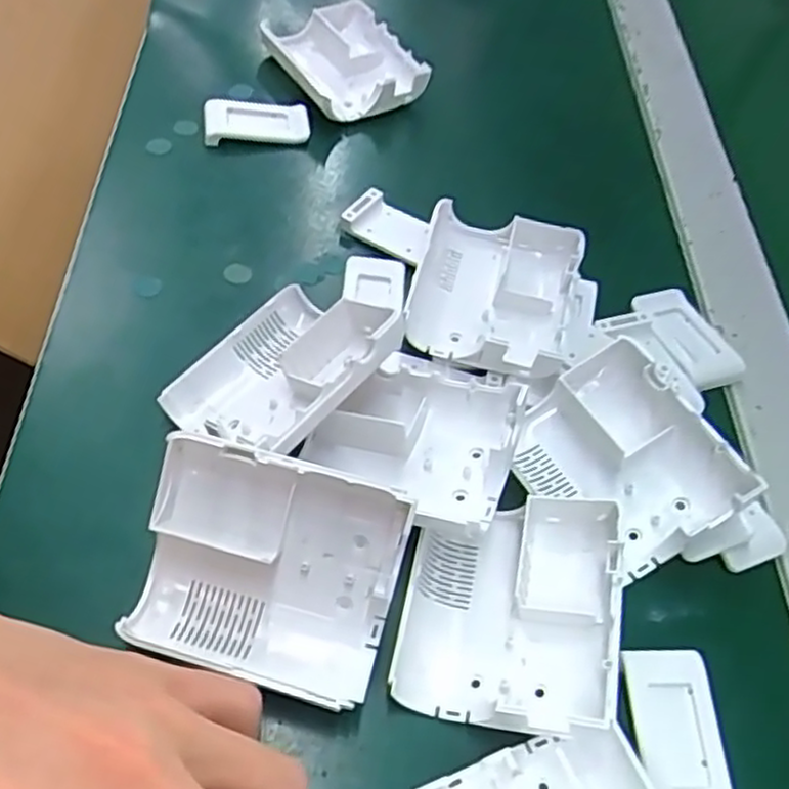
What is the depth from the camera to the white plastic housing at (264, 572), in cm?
23.9
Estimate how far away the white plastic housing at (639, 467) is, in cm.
29.0
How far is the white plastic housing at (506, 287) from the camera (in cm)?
33.7
